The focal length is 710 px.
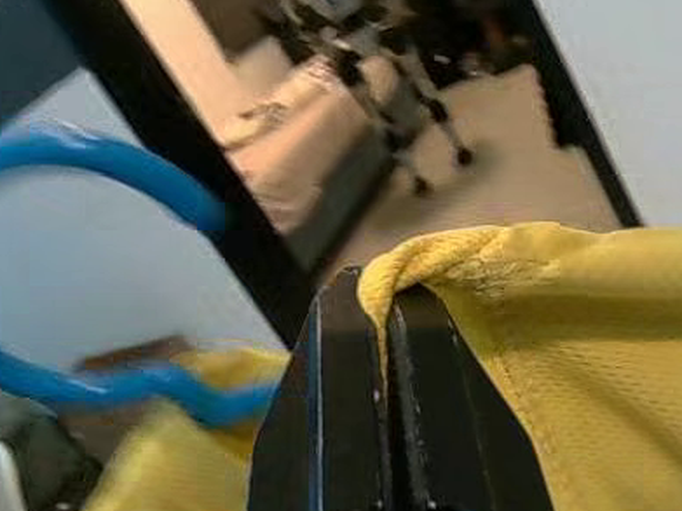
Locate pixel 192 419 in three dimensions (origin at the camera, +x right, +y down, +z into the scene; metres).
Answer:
(-0.024, 0.026, 0.117)

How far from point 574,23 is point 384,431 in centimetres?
96.8

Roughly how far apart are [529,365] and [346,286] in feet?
0.111

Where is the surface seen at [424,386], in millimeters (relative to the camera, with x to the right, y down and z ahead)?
(9, 14, 79)

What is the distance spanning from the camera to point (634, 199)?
1.065 m

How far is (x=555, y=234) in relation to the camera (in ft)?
0.356

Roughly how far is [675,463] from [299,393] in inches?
2.55

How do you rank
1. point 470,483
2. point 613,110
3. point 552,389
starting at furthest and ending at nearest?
point 613,110, point 552,389, point 470,483

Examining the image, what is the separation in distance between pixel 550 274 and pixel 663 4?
92.3cm

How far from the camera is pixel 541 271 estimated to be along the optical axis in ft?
0.342

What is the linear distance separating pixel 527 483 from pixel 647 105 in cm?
100.7

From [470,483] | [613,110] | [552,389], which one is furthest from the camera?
[613,110]

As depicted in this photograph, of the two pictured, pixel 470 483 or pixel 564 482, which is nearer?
pixel 470 483

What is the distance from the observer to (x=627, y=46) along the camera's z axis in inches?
36.65

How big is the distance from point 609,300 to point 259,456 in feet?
0.192

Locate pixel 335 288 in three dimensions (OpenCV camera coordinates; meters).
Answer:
(-0.001, 0.004, 0.093)

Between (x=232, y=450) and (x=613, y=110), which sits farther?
(x=613, y=110)

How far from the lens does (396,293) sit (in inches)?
3.60

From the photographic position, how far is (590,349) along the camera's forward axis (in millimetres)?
109

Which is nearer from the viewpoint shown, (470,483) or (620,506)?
(470,483)

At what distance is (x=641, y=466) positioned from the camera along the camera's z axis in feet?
0.366

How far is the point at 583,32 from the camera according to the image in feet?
3.081

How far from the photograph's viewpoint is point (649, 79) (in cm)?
94.7
